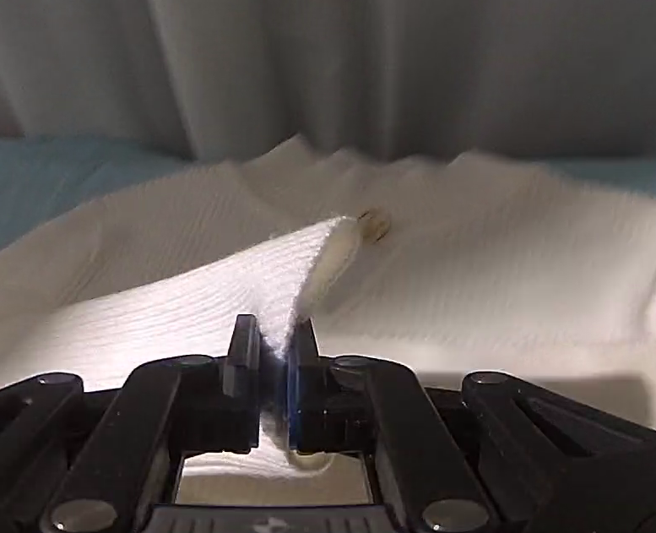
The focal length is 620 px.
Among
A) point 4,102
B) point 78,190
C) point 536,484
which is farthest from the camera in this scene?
point 4,102

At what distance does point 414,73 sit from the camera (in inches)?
16.77

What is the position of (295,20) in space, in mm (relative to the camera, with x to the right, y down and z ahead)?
(-20, -166, 413)

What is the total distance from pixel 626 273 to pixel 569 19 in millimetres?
198

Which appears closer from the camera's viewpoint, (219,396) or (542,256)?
(219,396)

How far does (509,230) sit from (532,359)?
0.08 meters

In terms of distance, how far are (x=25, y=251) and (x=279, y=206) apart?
147mm

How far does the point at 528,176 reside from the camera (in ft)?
1.05

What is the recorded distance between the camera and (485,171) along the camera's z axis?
0.33 meters

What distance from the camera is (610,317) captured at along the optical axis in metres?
0.24

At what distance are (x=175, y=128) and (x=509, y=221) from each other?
293 mm

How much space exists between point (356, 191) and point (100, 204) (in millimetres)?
153

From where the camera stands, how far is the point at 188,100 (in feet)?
1.47

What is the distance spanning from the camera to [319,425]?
0.316ft

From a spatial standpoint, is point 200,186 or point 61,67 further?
point 61,67

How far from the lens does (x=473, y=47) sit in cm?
40.2

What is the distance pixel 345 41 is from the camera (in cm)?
42.0

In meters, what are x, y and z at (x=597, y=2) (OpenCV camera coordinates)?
(0.175, -0.161, 0.357)

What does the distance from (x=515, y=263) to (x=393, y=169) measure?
0.334ft

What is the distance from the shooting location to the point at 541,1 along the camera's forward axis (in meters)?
0.37

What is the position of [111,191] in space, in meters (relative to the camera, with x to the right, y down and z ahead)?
(-0.145, -0.049, 0.411)

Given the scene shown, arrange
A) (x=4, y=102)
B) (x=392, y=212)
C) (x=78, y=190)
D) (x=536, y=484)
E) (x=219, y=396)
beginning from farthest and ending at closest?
(x=4, y=102), (x=78, y=190), (x=392, y=212), (x=219, y=396), (x=536, y=484)

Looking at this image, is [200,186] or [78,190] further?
[78,190]
